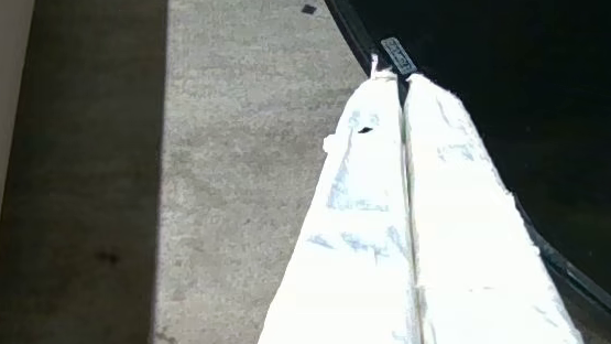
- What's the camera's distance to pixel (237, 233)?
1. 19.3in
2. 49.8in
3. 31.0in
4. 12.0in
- 3
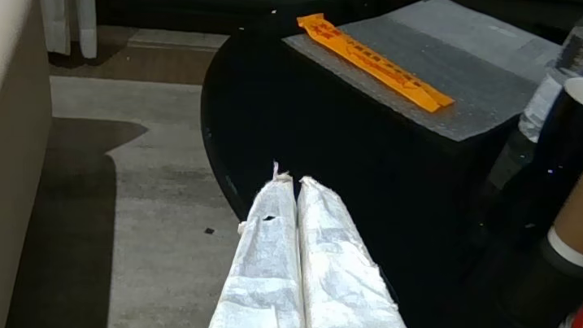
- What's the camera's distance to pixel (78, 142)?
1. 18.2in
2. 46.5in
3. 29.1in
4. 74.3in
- 2
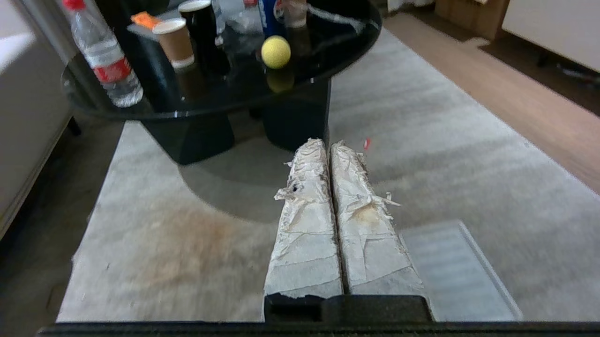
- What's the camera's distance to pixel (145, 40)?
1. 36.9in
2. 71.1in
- 1
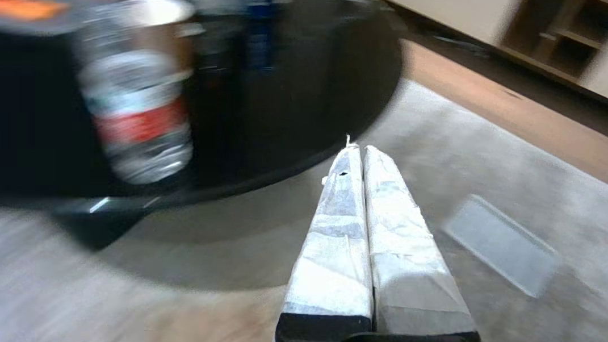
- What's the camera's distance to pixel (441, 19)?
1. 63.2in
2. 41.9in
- 1
